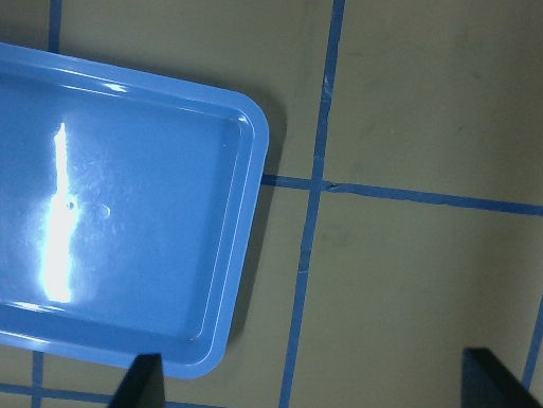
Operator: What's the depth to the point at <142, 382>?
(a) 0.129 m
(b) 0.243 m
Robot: a
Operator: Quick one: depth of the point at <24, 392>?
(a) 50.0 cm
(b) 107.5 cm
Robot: a
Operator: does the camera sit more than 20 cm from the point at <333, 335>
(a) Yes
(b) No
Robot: a
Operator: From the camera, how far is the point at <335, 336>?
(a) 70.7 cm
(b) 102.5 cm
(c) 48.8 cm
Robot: c
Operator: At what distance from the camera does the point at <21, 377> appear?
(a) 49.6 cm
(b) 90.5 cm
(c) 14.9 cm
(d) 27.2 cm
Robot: a
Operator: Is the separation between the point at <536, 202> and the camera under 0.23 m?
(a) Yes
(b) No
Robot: b
